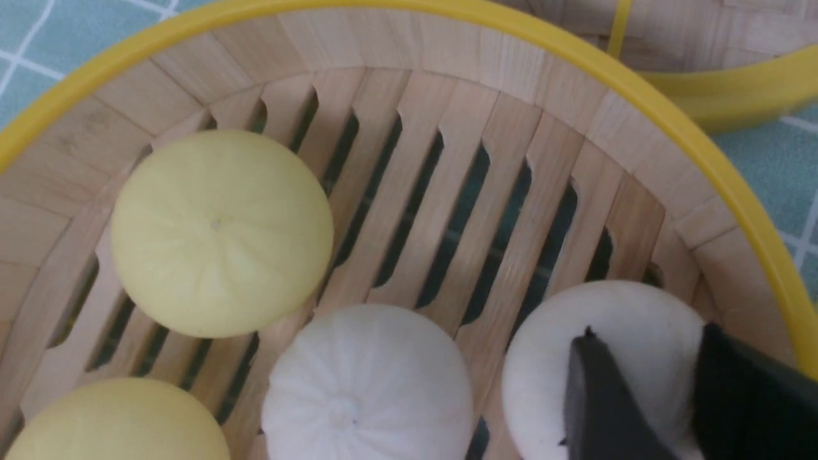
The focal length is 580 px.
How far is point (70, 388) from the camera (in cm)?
17.2
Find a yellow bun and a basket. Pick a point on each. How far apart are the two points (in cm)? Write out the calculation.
Yellow bun: at (222, 218), depth ≈ 14.1 cm
Basket: at (509, 163), depth ≈ 17.5 cm
Offset across the image ≈ 7.7 cm
Depth offset = 17.5 − 14.1 = 3.4 cm
Total distance = √(offset across the image² + depth offset²) = √(7.7² + 3.4²) = 8.4 cm
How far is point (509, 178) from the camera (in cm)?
17.5
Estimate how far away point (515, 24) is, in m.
0.146
